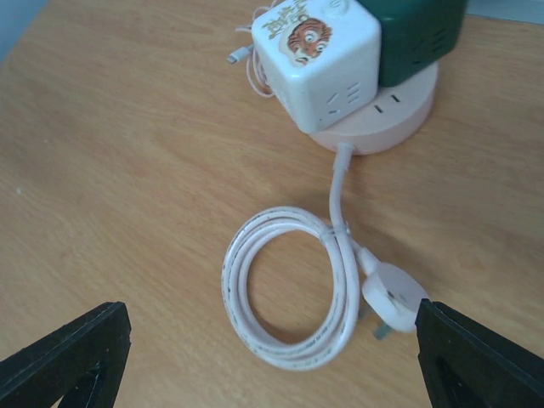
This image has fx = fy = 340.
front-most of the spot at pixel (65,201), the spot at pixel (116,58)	the spot at pixel (65,201)
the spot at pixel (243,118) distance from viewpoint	0.288 m
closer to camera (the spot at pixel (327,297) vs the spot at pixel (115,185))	the spot at pixel (327,297)
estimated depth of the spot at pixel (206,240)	0.260 m
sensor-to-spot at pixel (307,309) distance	0.218 m
